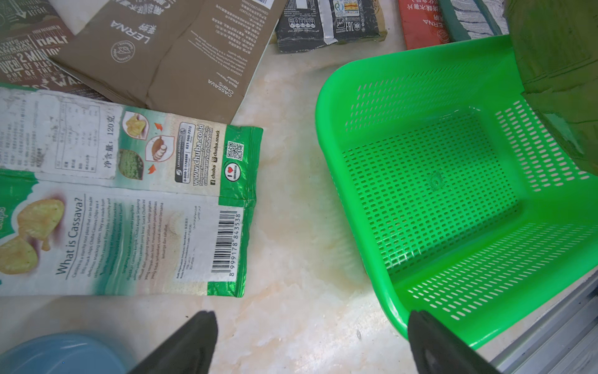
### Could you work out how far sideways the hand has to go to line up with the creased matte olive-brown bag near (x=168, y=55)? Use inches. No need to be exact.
6 in to the left.

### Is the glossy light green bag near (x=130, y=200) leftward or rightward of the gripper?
Left.

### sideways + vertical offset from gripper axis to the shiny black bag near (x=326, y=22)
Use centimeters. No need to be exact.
3 cm to the right, then 16 cm up.

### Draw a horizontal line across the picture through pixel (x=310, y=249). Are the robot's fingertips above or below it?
Below.

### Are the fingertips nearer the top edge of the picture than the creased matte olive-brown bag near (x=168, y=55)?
No.

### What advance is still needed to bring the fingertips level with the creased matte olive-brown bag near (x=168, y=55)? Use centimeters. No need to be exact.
21 cm.

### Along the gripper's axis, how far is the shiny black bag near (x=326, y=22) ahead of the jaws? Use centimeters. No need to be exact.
30 cm.

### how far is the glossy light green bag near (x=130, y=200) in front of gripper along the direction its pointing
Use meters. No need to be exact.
0.12 m.

